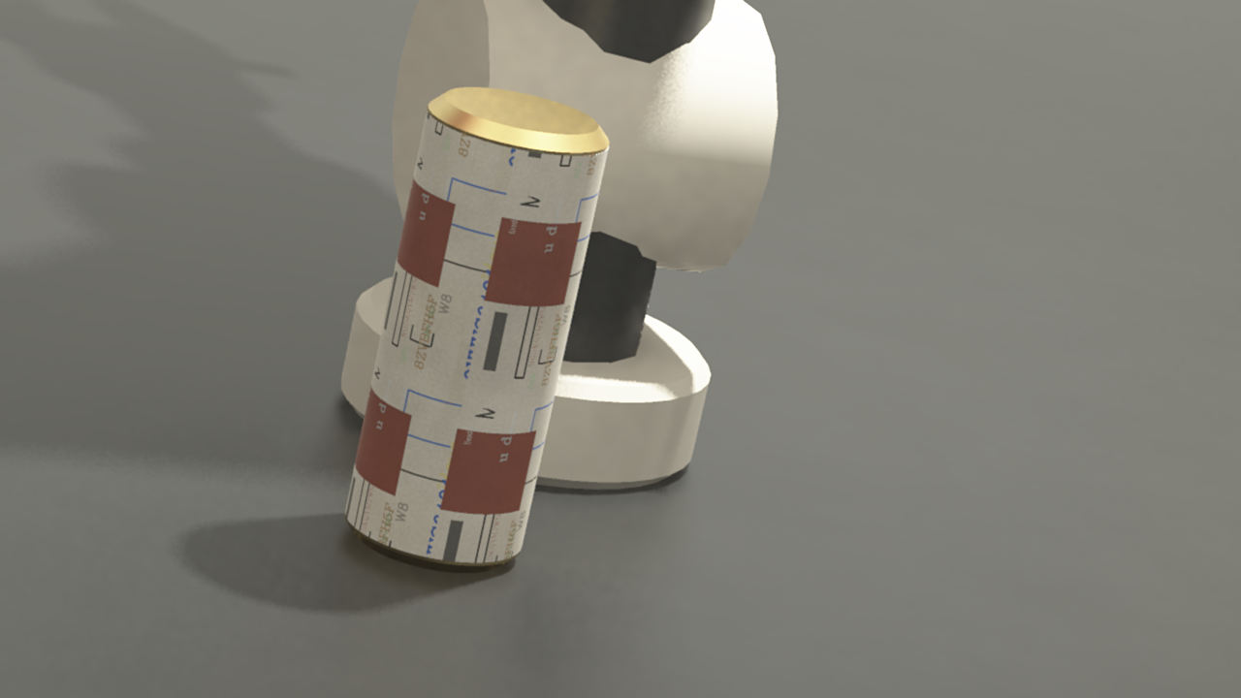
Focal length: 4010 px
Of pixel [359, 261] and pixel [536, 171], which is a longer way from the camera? pixel [359, 261]
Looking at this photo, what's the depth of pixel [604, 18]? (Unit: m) 1.24 metres
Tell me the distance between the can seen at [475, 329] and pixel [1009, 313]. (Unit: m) 0.49 metres
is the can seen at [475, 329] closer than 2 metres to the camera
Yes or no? yes
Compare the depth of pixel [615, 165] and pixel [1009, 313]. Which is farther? pixel [1009, 313]
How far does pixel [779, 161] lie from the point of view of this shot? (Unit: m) 1.75 metres
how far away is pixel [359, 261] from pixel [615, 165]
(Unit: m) 0.24 metres
